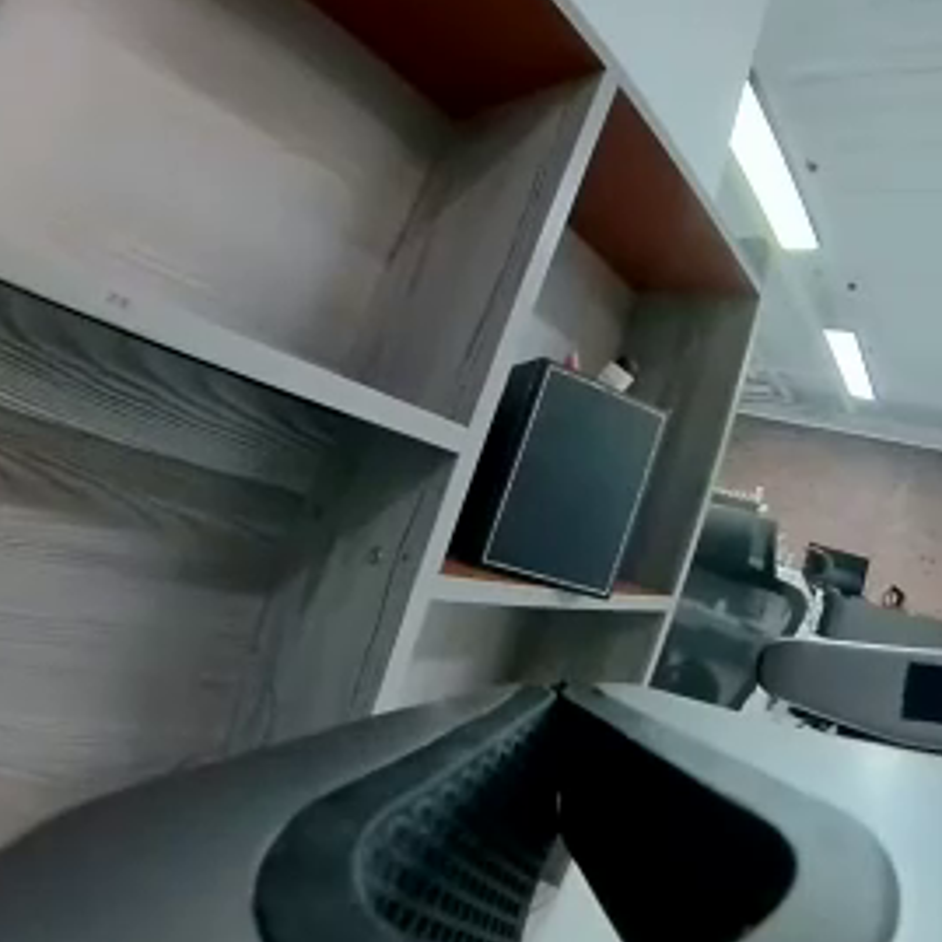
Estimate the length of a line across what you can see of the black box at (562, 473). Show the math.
Real size ~ 11.5 cm
Edges: (527, 580), (594, 381)
Size in pixels = sqrt((594 - 527)**2 + (580 - 381)**2) = 210 px
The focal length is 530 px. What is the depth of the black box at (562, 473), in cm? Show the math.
Distance from the camera = focal length * real size / size in pixels = 530 * 11.5 / 210 = 29.0 cm
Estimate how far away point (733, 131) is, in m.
0.620
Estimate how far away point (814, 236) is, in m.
2.118
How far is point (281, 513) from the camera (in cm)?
29.0
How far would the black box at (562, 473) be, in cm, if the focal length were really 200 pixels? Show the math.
Distance from the camera = focal length * real size / size in pixels = 200 * 11.5 / 210 = 11.0 cm
